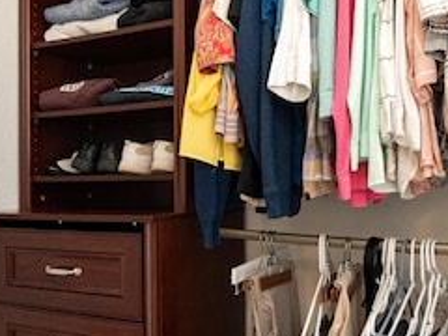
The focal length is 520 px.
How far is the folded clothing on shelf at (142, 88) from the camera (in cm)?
144.3
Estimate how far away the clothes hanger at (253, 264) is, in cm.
138.1
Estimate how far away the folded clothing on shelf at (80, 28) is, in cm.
155.2
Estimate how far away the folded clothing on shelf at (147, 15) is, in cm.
143.0
